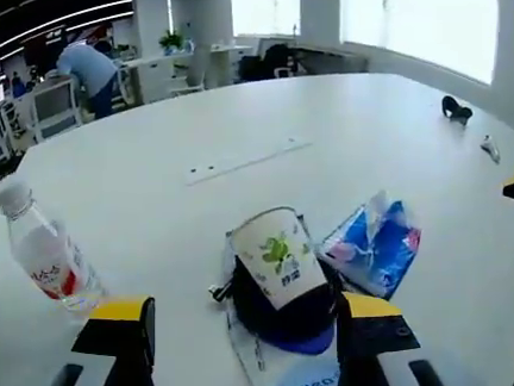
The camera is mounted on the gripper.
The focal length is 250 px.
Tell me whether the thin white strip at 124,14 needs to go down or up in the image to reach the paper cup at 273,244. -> down
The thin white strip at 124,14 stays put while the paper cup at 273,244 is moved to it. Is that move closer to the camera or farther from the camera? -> farther
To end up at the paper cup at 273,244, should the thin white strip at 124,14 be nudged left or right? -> right
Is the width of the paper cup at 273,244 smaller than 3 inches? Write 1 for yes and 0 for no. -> 1
